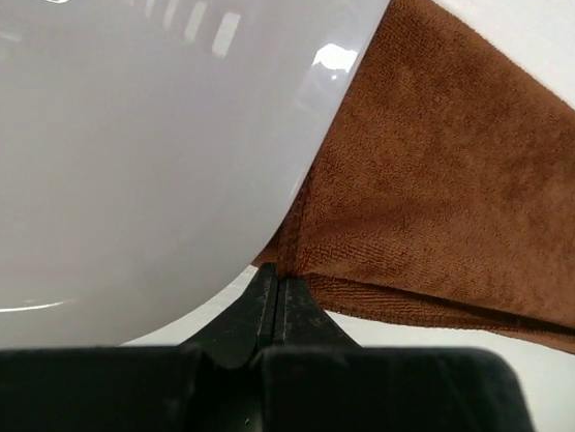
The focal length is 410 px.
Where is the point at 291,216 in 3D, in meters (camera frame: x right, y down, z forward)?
(0.002, 0.000, 0.163)

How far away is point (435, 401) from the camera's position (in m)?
0.030

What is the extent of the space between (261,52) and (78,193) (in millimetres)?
85

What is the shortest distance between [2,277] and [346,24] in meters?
0.162

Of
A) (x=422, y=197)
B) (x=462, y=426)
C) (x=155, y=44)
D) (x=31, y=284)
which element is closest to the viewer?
(x=462, y=426)

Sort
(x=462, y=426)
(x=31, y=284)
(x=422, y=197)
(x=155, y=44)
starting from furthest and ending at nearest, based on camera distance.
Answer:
(x=422, y=197)
(x=31, y=284)
(x=155, y=44)
(x=462, y=426)

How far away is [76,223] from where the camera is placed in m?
0.156

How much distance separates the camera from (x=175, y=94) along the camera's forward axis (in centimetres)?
14.7

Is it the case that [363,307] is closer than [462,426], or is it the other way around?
[462,426]

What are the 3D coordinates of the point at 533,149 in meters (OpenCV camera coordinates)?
(0.125, -0.034, 0.202)

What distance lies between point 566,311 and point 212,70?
0.261 meters

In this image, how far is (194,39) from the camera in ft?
0.464

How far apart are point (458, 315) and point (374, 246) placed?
0.262 ft

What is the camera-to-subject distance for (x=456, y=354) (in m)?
0.033

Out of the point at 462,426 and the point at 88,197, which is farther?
the point at 88,197

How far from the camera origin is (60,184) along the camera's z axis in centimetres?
14.8

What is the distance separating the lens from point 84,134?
0.143m

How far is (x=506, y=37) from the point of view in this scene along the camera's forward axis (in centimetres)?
17.9

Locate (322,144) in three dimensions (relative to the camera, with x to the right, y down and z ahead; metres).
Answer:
(0.014, -0.028, 0.162)

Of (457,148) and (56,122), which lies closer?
(56,122)

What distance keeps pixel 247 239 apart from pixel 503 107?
133 millimetres

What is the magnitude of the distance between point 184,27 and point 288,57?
1.49 inches

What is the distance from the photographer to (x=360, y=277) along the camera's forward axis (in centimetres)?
17.3
